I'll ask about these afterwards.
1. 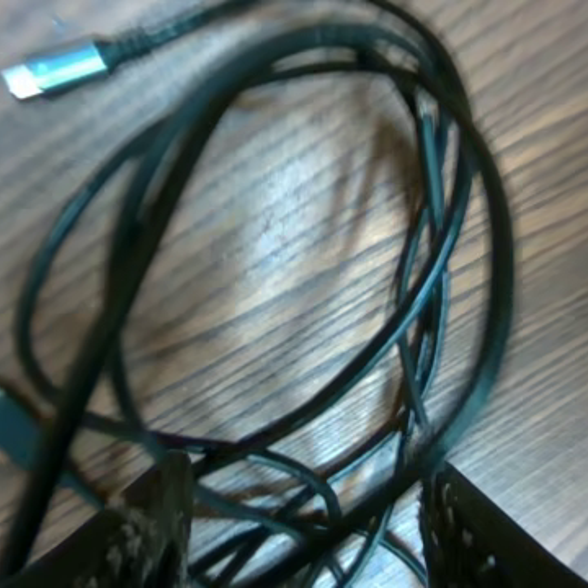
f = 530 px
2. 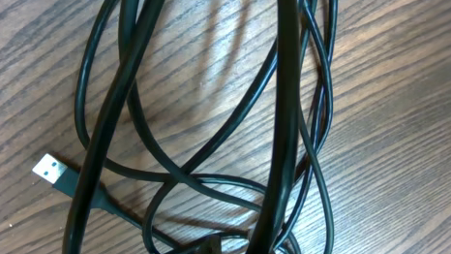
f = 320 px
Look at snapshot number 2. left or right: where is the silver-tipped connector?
Left

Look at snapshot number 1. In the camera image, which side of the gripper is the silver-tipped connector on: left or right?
Left

